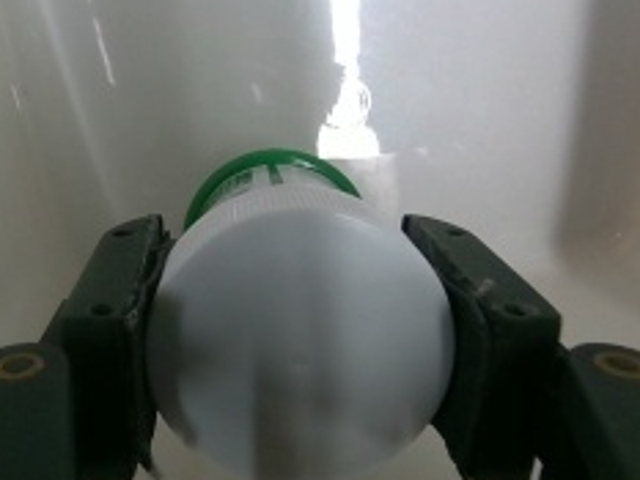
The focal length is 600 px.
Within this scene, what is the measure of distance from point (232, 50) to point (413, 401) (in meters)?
0.089

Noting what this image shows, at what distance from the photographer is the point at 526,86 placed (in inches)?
5.93

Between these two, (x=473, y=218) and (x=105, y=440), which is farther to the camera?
(x=473, y=218)

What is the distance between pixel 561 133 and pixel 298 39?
71 millimetres

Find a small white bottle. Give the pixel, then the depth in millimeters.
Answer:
[300, 357], 79 millimeters

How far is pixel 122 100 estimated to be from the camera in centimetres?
13.4

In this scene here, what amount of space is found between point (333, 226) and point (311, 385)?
0.86 inches

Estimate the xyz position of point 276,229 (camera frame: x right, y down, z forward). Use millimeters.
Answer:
(-6, -1, 75)

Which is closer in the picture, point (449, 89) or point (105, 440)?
point (105, 440)

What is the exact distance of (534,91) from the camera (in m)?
0.152

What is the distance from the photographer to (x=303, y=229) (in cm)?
7.5

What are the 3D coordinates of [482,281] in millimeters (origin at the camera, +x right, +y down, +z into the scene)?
(21, 5, 84)

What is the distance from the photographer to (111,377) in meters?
0.071

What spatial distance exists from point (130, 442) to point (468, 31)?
11.6 centimetres

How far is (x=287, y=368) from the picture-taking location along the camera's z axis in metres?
0.079

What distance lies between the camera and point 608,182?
0.166 meters

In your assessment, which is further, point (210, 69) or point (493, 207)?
point (493, 207)

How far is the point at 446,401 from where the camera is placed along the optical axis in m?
0.086
